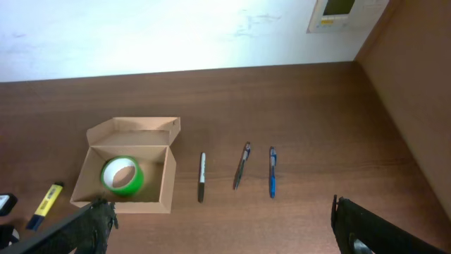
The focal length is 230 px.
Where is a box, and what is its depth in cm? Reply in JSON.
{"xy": [138, 137], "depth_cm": 60.4}
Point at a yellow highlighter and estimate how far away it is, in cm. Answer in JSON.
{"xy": [55, 190], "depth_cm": 57.3}
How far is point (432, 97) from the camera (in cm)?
56.6
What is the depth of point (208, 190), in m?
0.583
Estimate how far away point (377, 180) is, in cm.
59.4
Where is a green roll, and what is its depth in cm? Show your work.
Location: (121, 162)
Endpoints: (108, 161), (137, 190)
Apparent size = √((137 − 108)² + (190 − 161)²) = 41 px
Actual size ≈ 10.4 cm
Distance from the camera = focal length × actual size / apparent size = 230 × 10.4 / 41 = 58.3 cm
